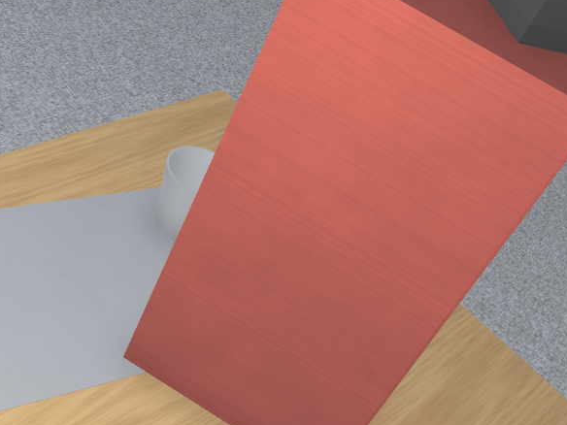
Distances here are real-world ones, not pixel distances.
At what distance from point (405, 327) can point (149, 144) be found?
536 mm

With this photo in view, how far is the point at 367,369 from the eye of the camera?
0.869m

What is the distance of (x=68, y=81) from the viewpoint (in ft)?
7.813

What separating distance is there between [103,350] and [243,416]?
15.5cm

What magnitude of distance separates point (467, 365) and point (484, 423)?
0.276 ft

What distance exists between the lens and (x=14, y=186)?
109.7cm

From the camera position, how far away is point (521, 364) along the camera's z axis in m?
1.220

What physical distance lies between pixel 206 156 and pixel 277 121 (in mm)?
377

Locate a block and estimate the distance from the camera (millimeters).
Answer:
(548, 14), 706 millimeters

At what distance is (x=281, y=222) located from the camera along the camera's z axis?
2.707 ft

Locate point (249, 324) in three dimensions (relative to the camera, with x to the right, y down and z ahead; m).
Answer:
(-0.032, 0.103, 0.895)

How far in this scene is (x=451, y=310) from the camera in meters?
0.811

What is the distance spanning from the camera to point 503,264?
8.315 ft

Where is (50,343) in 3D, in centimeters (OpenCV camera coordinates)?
(-23.0, 12.9, 95.6)

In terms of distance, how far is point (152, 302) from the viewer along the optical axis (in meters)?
0.926
